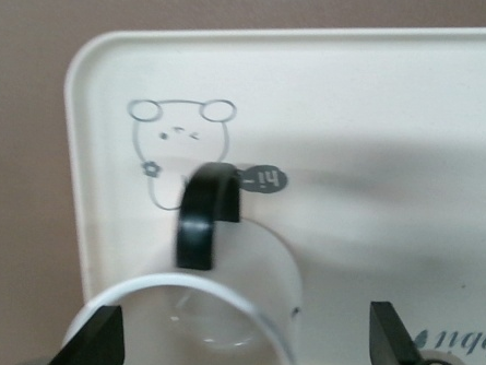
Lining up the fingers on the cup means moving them 0.028 m left and 0.052 m down.
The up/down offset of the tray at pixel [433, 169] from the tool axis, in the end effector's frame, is 0.048 m up.
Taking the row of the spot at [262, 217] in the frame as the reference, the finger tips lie below it.
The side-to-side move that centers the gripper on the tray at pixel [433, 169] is 0.095 m right.
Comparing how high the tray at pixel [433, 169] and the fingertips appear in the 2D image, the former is higher.
